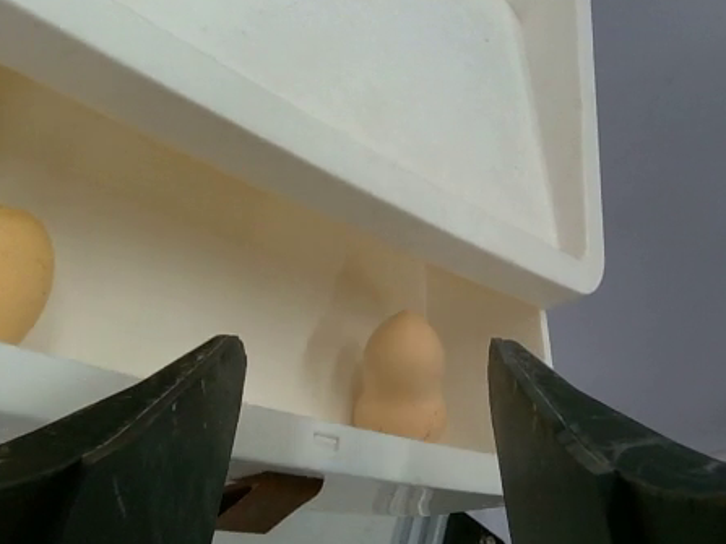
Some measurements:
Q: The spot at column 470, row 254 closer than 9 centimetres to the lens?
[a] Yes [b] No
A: b
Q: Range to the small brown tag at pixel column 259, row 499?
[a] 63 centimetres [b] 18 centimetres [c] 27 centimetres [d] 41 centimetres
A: b
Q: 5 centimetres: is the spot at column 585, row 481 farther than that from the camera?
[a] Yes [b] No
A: a
